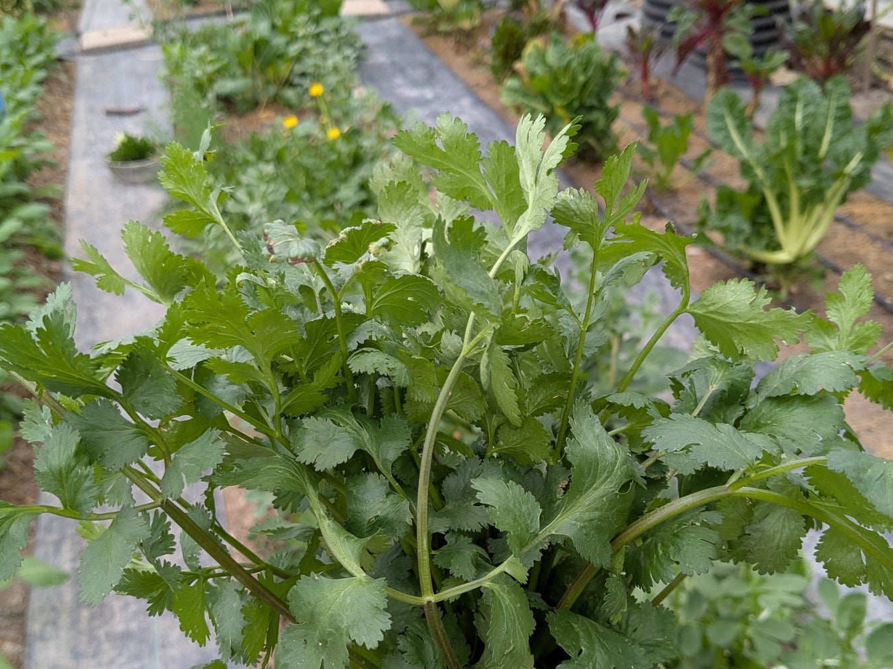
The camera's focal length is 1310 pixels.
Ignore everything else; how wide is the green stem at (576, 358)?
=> From the image, the width of the green stem at (576, 358) is estimated at 0.3 cm.
